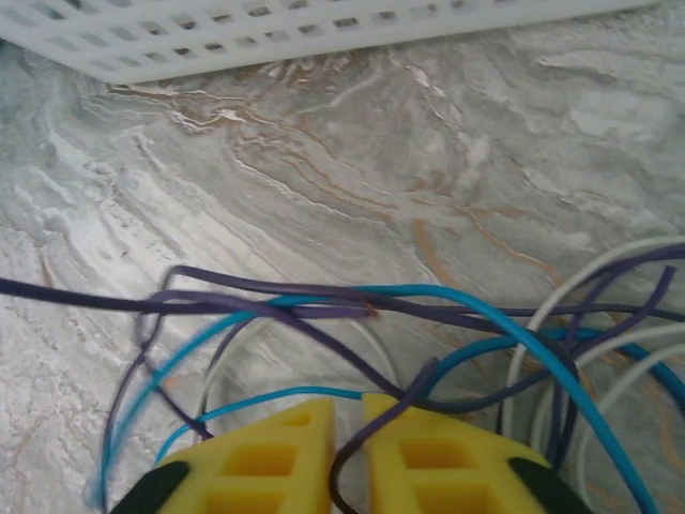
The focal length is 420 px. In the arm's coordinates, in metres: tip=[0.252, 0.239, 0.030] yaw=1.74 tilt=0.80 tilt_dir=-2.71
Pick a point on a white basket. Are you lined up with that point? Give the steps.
White basket: at (122, 42)
Where the gripper would land, going straight down: (364, 413)
Gap right in the picture ≈ -0.061 m
Gap up in the picture ≈ 0.104 m
Picture right, in the arm's axes = (cos(yaw), sin(yaw)) = (cos(1.74), sin(1.74)) = (-0.168, 0.986)
Picture up, in the arm's axes = (-sin(yaw), cos(yaw)) = (-0.986, -0.168)
Move = gap right * picture right + gap up * picture up = -0.061 * (-0.168, 0.986) + 0.104 * (-0.986, -0.168) = (-0.092, -0.078) m
Goal = tip + move = (0.252, 0.239) + (-0.092, -0.078) = (0.160, 0.161) m
Distance to move = sqrt((-0.092)^2 + (-0.078)^2) = 0.121 m
Lined up (within 0.02 m)? 0.121 >= 0.02, so no
